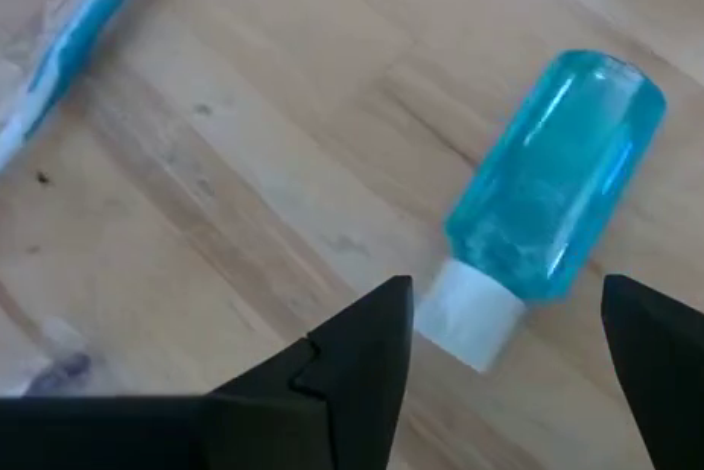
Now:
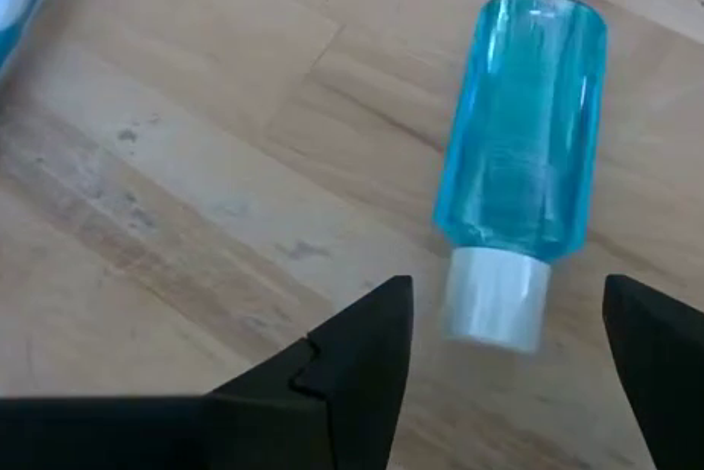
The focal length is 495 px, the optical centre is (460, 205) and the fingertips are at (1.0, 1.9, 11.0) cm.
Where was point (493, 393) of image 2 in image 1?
[486, 405]
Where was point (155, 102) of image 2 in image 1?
[232, 83]
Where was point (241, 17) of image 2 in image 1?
[322, 16]
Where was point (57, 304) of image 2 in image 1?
[124, 254]
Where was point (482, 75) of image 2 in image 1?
[533, 122]
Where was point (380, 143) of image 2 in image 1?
[427, 157]
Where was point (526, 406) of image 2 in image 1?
[516, 423]
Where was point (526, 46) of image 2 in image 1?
[582, 104]
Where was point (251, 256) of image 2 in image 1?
[297, 241]
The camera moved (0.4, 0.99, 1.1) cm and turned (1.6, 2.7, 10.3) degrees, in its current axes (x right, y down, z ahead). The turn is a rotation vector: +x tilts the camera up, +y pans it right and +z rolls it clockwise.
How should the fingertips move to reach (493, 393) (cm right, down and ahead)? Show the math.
In image 1: (486, 405)
Lens distortion: small
Corrected for the turn = (486, 405) rotated by (-1.6, -2.7, -10.3) degrees = (500, 415)
Shift in y = 415 - 393 = 22 px
Pixels from centre = 415 - 205 = 210 px
Depth = (focal length · move down - pixels from centre · move ahead) / shift = (495 · 0.99 - 210 · 1.1) / 22 = (490.05 - 231) / 22 = 259.05 / 22 = 11.8 cm
Right of the camera = (x - centre x) · depth / focal length = (493 - 460) · 11.8 / 495 = 0.8 cm
Down from the camera = (y - centre y) · depth / focal length = (393 - 205) · 11.8 / 495 = 4.5 cm
Offset = (right, down, depth) - fingertips = (0.8, 4.5, 11.8) - (1.0, 1.9, 11.0) = (-0.2, 2.6, 0.8) cm
Would closing now pinch that exact spot? no
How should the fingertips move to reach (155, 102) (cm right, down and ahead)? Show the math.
In image 1: (232, 83)
Lens distortion: small
Corrected for the turn = (232, 83) rotated by (-1.6, -2.7, -10.3) degrees = (187, 140)
Shift in y = 140 - 102 = 38 px
Pixels from centre = 140 - 205 = -65 px
Depth = (focal length · move down - pixels from centre · move ahead) / shift = (495 · 0.99 - (-65) · 1.1) / 38 = (490.05 - (-71.5)) / 38 = 561.55 / 38 = 14.8 cm
Right of the camera = (x - centre x) · depth / focal length = (155 - 460) · 14.8 / 495 = -9.1 cm
Down from the camera = (y - centre y) · depth / focal length = (102 - 205) · 14.8 / 495 = -3.1 cm
Offset = (right, down, depth) - fingertips = (-9.1, -3.1, 14.8) - (1.0, 1.9, 11.0) = (-10.1, -5.0, 3.8) cm
Would closing now pinch that exact spot? no
